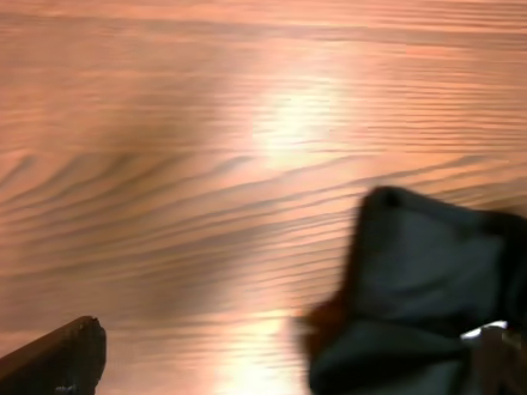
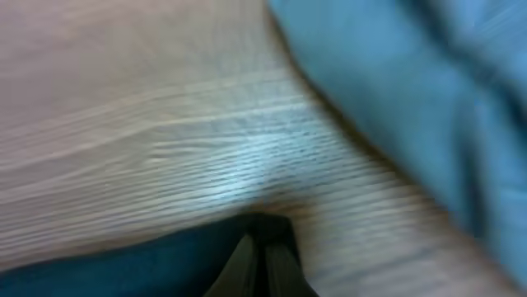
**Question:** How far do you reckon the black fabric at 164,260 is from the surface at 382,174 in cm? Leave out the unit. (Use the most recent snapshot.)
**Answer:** 13.6

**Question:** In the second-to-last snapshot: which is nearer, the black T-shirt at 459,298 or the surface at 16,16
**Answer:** surface at 16,16

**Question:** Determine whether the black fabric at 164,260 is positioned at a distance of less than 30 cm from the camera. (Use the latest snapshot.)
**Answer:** yes

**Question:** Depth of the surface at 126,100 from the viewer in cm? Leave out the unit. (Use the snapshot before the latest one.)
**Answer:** 27.0

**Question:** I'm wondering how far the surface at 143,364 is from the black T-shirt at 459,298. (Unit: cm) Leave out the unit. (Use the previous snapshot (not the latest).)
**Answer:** 25.1

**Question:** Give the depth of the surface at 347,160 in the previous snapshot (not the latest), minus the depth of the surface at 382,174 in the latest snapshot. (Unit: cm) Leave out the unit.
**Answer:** 13.7

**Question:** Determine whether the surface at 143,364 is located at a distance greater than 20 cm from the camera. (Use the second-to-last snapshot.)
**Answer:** yes

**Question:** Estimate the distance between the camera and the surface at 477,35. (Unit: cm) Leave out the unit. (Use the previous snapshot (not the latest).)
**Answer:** 29.0

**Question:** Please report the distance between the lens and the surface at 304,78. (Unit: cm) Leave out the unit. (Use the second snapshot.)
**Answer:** 16.7

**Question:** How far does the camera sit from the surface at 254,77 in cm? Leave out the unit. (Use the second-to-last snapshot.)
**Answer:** 27.7

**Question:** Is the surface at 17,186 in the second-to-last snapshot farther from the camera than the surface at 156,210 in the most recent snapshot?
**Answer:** yes

